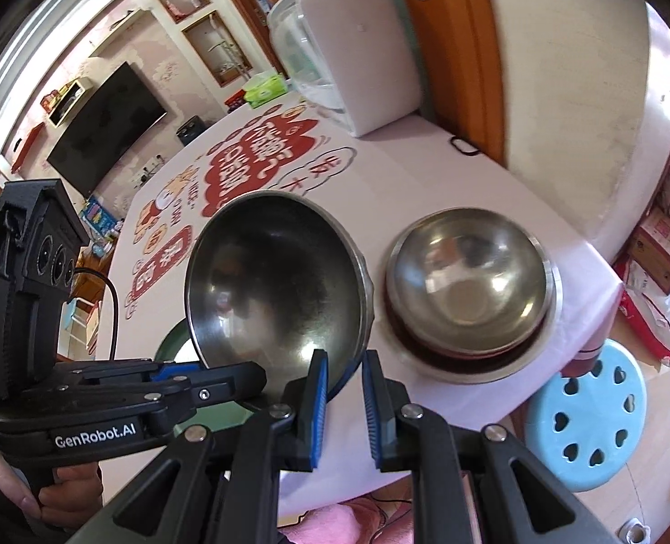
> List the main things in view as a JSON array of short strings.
["metal bowls", "table with a white and red cover", "blue plastic stool", "wall-mounted TV", "white appliance", "green and white packet", "black gripper", "hand"]
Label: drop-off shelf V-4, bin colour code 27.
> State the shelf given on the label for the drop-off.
The drop-off shelf is V-4.
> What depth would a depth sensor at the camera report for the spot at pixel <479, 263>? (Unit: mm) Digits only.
189
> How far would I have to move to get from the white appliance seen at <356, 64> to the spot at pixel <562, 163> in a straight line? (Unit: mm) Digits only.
294
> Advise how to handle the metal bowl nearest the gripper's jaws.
Grip the rim firmly and keep it level.
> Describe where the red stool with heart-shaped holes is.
The stool with heart-shaped holes is actually light blue, and it is on the floor to the right of the table.
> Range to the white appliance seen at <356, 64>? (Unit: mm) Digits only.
311
